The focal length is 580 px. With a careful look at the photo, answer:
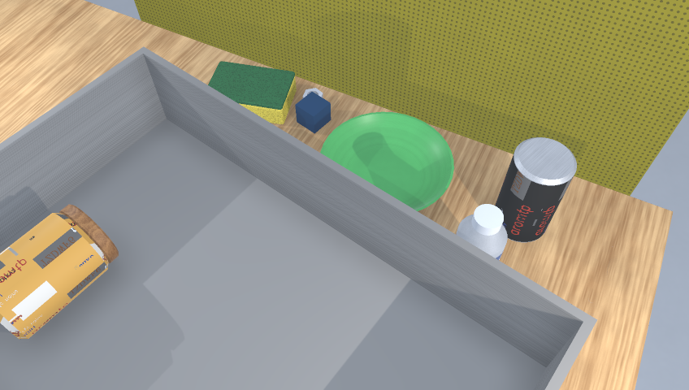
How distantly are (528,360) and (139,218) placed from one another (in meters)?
0.481

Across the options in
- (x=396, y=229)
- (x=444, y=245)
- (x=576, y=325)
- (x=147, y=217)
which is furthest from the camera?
(x=147, y=217)

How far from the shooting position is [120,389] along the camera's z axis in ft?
1.941

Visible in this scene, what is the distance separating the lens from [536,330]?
22.34 inches

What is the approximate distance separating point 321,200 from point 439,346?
0.688 feet

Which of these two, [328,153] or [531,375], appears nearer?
[531,375]

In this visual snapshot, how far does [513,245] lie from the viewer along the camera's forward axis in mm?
694

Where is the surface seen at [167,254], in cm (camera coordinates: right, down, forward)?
(-20.9, 7.1, 68.5)

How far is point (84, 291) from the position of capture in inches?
25.86

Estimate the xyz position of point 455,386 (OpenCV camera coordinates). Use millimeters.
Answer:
(113, 196, 593)

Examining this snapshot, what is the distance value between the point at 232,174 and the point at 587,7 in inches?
23.01

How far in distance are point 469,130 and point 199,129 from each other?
2.001 feet

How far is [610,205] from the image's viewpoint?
728 millimetres

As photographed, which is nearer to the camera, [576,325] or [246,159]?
[576,325]

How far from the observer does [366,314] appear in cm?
64.0

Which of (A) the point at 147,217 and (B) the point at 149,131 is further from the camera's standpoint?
(B) the point at 149,131

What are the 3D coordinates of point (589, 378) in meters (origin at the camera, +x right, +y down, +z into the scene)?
(0.254, 0.190, 0.600)

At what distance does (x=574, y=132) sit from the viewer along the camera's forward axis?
105.9 cm

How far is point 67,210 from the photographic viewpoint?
625mm

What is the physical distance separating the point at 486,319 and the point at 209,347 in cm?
29.7

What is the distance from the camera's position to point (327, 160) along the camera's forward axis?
61.8cm

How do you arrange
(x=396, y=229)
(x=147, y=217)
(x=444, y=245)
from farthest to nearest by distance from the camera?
(x=147, y=217) > (x=396, y=229) > (x=444, y=245)
